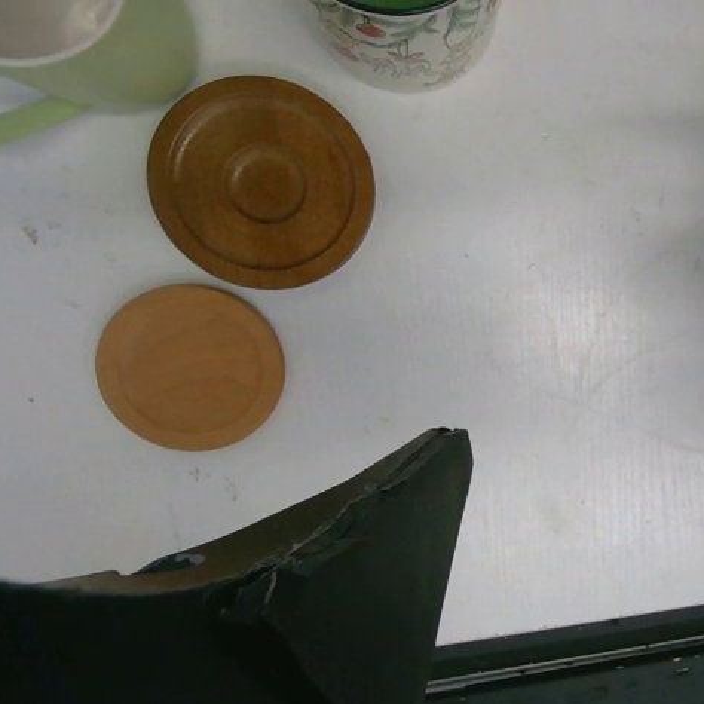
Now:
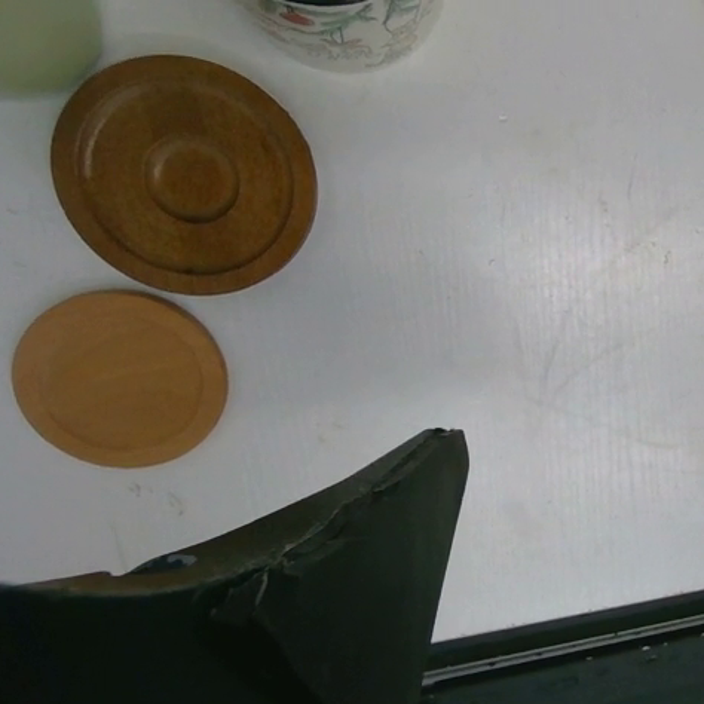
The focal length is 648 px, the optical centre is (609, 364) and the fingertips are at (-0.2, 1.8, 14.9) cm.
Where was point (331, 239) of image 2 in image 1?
[386, 243]
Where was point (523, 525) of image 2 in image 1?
[556, 524]
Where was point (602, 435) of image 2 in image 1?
[634, 437]
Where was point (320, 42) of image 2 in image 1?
[386, 56]
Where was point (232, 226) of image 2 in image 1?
[298, 227]
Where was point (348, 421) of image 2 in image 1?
[393, 414]
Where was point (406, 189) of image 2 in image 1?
[455, 197]
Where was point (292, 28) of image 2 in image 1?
[364, 41]
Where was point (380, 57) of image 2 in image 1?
[437, 75]
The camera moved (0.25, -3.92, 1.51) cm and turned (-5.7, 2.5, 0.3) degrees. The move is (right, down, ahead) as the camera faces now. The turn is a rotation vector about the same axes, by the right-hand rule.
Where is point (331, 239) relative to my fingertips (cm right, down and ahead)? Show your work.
Same point in image 1: (386, 243)
Lens distortion: small
Without the rotation = (386, 243) rotated by (5.7, -2.5, -0.3) degrees = (347, 173)
Shift in y = 173 − 239 = -66 px
Pixels from centre = 173 − 364 = -191 px
Depth = (focal length × move down − pixels from centre × move ahead) ÷ shift = (648 × (-3.92) − (-191) × 1.51) ÷ (-66) = (-2540.16 − (-288.41)) ÷ (-66) = -2251.75 ÷ (-66) = 34.1 cm
Right of the camera = (x − centre x) × depth ÷ focal length = (331 − 609) × 34.1 ÷ 648 = -14.6 cm
Down from the camera = (y − centre y) × depth ÷ focal length = (239 − 364) × 34.1 ÷ 648 = -6.6 cm
From the fingertips = (right, down, depth) − fingertips = (-14.6, -6.6, 34.1) − (-0.2, 1.8, 14.9) = (-14.4, -8.4, 19.2) cm
Is that point where the fingertips would close? no
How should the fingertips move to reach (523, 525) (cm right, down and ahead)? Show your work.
Same point in image 1: (556, 524)
Lens distortion: small
Without the rotation = (556, 524) rotated by (5.7, -2.5, -0.3) degrees = (529, 458)
Shift in y = 458 − 525 = -67 px
Pixels from centre = 458 − 364 = 94 px
Depth = (focal length × move down − pixels from centre × move ahead) ÷ shift = (648 × (-3.92) − 94 × 1.51) ÷ (-67) = (-2540.16 − 141.94) ÷ (-67) = -2682.1 ÷ (-67) = 40.0 cm
Right of the camera = (x − centre x) × depth ÷ focal length = (523 − 609) × 40.0 ÷ 648 = -5.3 cm
Down from the camera = (y − centre y) × depth ÷ focal length = (525 − 364) × 40.0 ÷ 648 = 9.9 cm
From the fingertips = (right, down, depth) − fingertips = (-5.3, 9.9, 40.0) − (-0.2, 1.8, 14.9) = (-5.1, 8.1, 25.1) cm
Is that point where the fingertips would close? no
